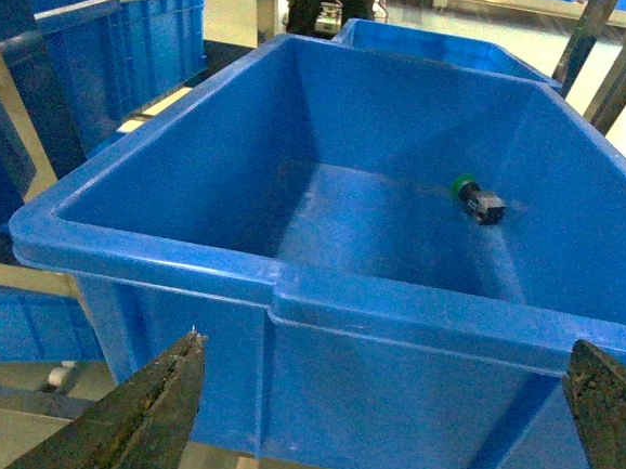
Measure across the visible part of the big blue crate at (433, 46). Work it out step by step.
True span ≈ 34.8 cm
Edge pixels: (343, 28), (534, 68)
Span in the image = sqrt((534 - 343)^2 + (68 - 28)^2) = 195 px
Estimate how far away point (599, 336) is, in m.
0.171
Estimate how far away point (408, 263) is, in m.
0.487
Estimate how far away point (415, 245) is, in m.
0.516
